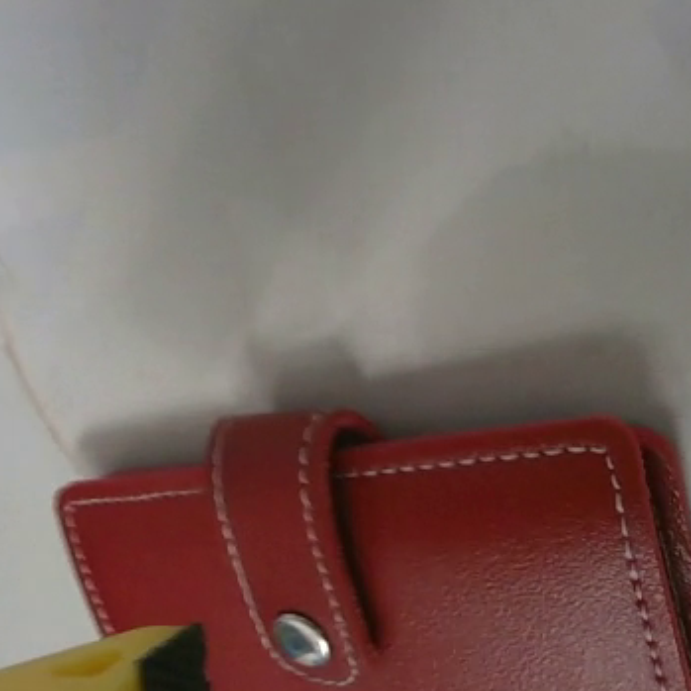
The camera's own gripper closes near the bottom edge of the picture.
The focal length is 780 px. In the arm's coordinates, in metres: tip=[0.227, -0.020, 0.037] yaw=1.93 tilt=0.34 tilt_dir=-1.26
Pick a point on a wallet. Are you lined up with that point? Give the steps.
Wallet: pixel (484, 596)
Spot straight below the gripper: (501, 601)
Gap right in the image: about -0.002 m
Gap up in the image: about 0.000 m
Image right, in the arm's axes = (cos(yaw), sin(yaw)) = (cos(1.93), sin(1.93)) = (-0.352, 0.936)
Image up, in the arm's axes = (-sin(yaw), cos(yaw)) = (-0.936, -0.352)
Move = gap right * image right + gap up * image up = -0.002 * (-0.352, 0.936) + 0.000 * (-0.936, -0.352) = (0.001, -0.002) m
Target = tip + move = (0.227, -0.020) + (0.001, -0.002) = (0.228, -0.022) m
Distance to move = sqrt(0.001^2 + (-0.002)^2) = 0.002 m
Lined up (within 0.02 m)? 0.002 < 0.02, so yes
